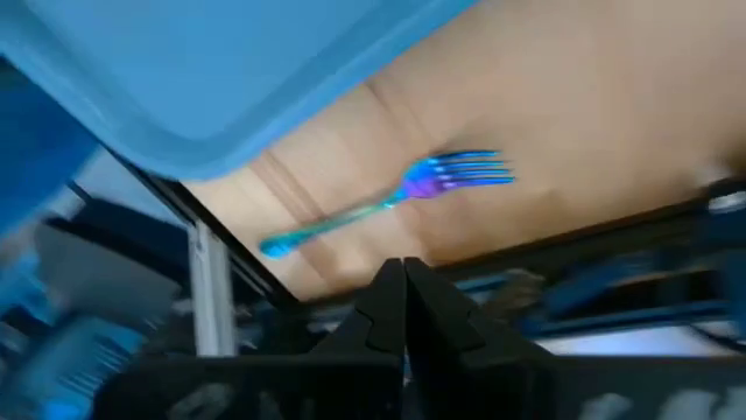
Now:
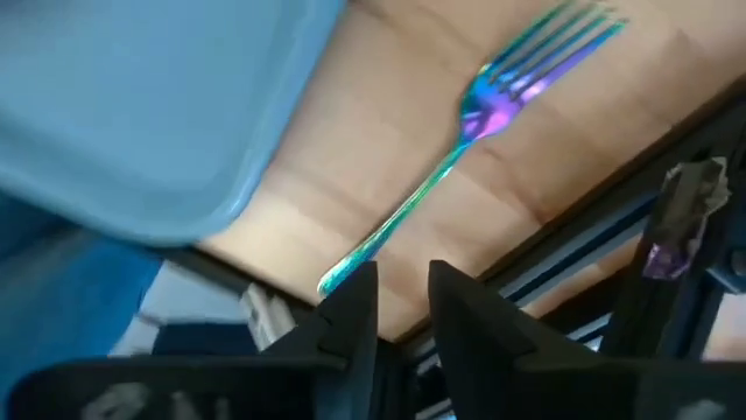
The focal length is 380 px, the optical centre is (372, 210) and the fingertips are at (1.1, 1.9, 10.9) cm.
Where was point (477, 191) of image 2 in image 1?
[398, 227]
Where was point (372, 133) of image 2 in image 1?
[341, 161]
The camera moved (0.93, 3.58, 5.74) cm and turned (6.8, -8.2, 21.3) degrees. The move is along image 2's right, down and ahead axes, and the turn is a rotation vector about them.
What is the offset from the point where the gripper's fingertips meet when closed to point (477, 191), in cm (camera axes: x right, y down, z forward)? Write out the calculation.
In image 1: (398, 227)
Lens distortion: small
Without the rotation = (398, 227) rotated by (-6.8, 8.2, -21.3) degrees = (466, 251)
Parallax in y = 251 - 191 = 60 px
Pixels from centre = 251 - 210 = 41 px
Depth = (focal length * move down - pixels from centre * move ahead) / parallax = (380 * 3.58 - 41 * 5.74) / 60 = (1360.4 - 235.34) / 60 = 1125.06 / 60 = 18.8 cm
Right of the camera = (x - centre x) * depth / focal length = (477 - 372) * 18.8 / 380 = 5.2 cm
Down from the camera = (y - centre y) * depth / focal length = (191 - 210) * 18.8 / 380 = -0.9 cm
From the fingertips = (right, down, depth) - fingertips = (5.2, -0.9, 18.8) - (1.1, 1.9, 10.9) = (4.1, -2.8, 7.9) cm
If I closed now, would that point be between the fingertips? no
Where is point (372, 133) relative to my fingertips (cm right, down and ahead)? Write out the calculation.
In image 1: (341, 161)
Lens distortion: small
Without the rotation = (341, 161) rotated by (-6.8, 8.2, -21.3) degrees = (387, 210)
Parallax in y = 210 - 133 = 77 px
Pixels from centre = 210 - 210 = 0 px
Depth = (focal length * move down - pixels from centre * move ahead) / parallax = (380 * 3.58 - 0 * 5.74) / 77 = (1360.4 - 0) / 77 = 1360.4 / 77 = 17.7 cm
Right of the camera = (x - centre x) * depth / focal length = (372 - 372) * 17.7 / 380 = 0.0 cm
Down from the camera = (y - centre y) * depth / focal length = (133 - 210) * 17.7 / 380 = -3.6 cm
From the fingertips = (right, down, depth) - fingertips = (0.0, -3.6, 17.7) - (1.1, 1.9, 10.9) = (-1.1, -5.5, 6.8) cm
If I closed now, would that point be between the fingertips? no
